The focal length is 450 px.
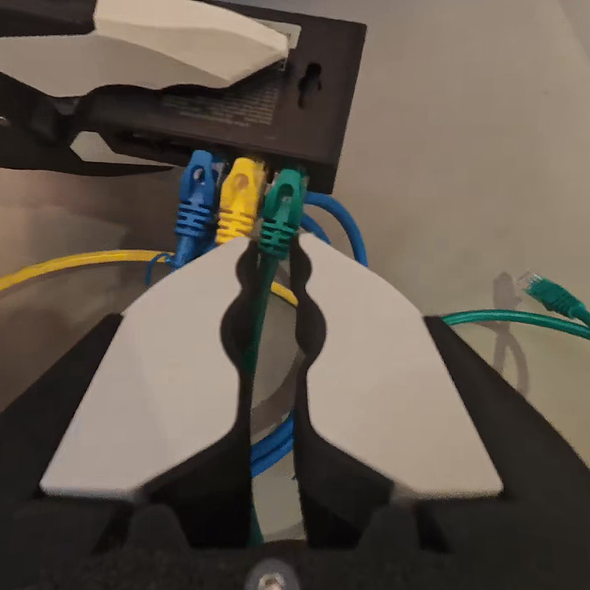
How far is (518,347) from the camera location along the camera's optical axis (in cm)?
27.5

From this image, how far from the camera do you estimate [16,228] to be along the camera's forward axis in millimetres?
254

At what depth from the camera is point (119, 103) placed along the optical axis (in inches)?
5.68

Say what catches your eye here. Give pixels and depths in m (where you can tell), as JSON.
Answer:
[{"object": "blue plug", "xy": [196, 196], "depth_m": 0.147}, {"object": "grey bench", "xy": [497, 97], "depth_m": 0.307}, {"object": "green cord", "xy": [260, 314]}, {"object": "green plug", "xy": [280, 211], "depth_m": 0.142}, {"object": "black switch", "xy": [287, 91], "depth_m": 0.143}, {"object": "yellow plug", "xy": [238, 202], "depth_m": 0.143}]

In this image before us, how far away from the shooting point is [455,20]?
1.032 ft

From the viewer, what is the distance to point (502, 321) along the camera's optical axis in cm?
27.6

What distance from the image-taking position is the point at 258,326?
151mm

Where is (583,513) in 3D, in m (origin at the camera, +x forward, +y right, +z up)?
(0.064, 0.038, -0.029)

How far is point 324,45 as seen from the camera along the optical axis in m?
0.146

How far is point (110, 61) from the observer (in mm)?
131
